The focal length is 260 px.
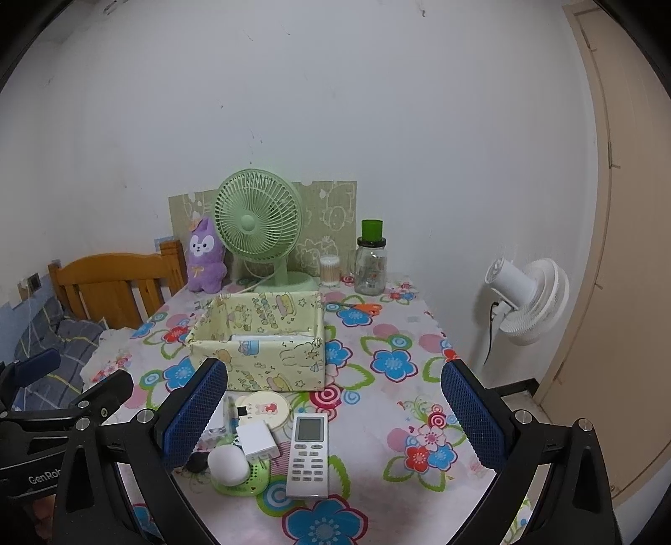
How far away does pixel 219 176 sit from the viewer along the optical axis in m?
0.661

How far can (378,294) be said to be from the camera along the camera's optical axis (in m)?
0.659

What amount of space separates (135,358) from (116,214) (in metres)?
0.634

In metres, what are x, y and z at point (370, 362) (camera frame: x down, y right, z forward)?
(0.128, 0.063, 0.426)

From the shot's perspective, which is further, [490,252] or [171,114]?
[490,252]

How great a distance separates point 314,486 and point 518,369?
1268mm

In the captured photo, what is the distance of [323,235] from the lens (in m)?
0.744

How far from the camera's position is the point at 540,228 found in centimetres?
72.0

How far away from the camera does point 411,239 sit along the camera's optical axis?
2.458 ft

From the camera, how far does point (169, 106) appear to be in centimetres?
54.2

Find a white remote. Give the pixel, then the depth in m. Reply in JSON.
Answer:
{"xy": [308, 455], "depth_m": 0.248}

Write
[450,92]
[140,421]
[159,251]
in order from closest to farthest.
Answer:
[140,421] → [450,92] → [159,251]

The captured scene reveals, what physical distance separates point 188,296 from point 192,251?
131 millimetres

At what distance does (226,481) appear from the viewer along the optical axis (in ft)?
0.666

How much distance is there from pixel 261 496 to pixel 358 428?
0.506 ft

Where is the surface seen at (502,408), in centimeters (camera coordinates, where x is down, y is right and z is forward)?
(4.1, 5.7, 6.7)

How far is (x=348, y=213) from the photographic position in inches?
28.27
